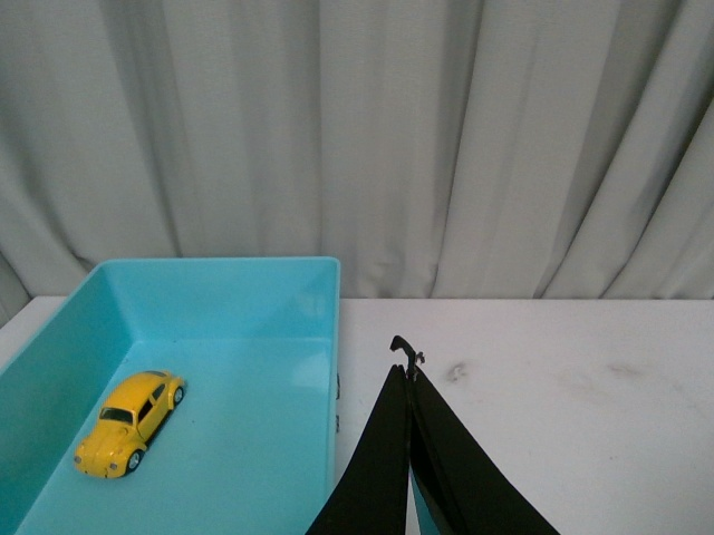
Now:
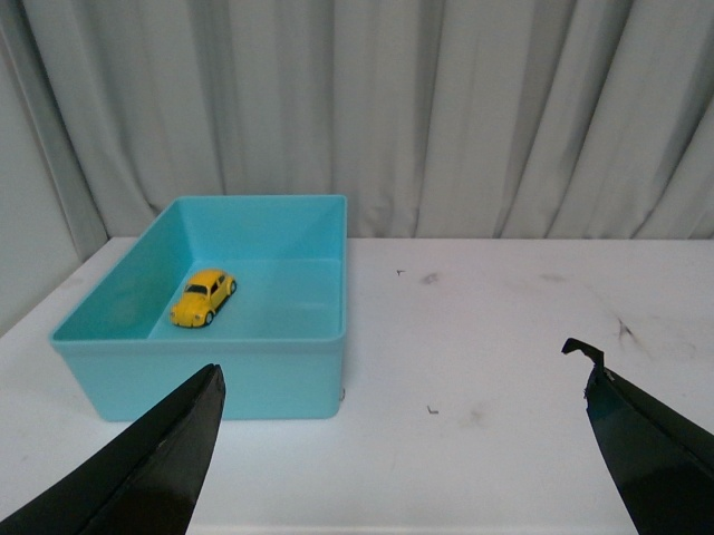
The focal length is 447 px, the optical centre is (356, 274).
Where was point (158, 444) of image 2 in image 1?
on the gripper
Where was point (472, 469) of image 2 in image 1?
hidden
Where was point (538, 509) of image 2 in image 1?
out of view
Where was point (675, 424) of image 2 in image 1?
on the gripper
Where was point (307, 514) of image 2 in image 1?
out of view
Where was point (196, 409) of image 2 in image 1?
on the gripper
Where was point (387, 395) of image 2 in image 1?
hidden
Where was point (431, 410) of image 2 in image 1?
hidden
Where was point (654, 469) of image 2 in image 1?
on the gripper
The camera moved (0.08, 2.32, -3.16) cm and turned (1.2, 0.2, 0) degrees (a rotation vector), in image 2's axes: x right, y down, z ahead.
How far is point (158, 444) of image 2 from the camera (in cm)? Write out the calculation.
Match in image 1: it moves with the camera, so can't triangulate
Depth: about 7.3 cm
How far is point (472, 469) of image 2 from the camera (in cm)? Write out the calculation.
Match in image 1: hidden, so can't triangulate
Depth: about 36.7 cm
